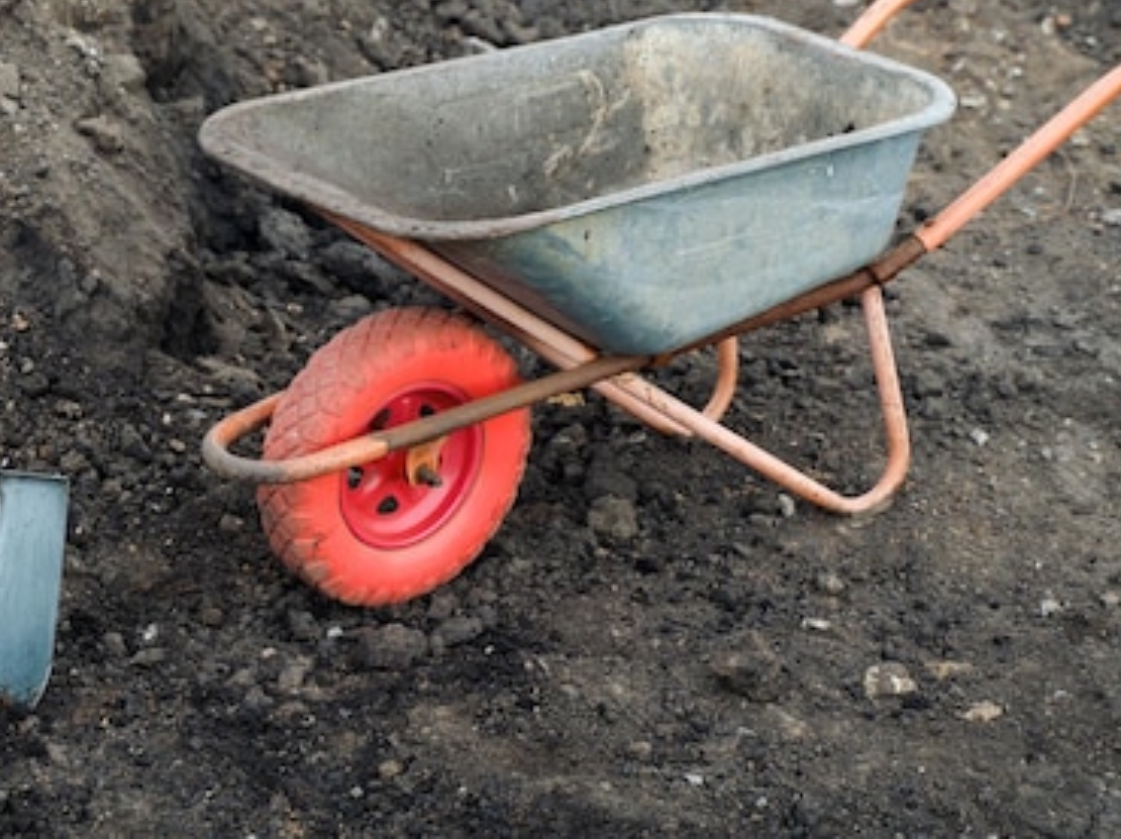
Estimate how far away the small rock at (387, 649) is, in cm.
376.2
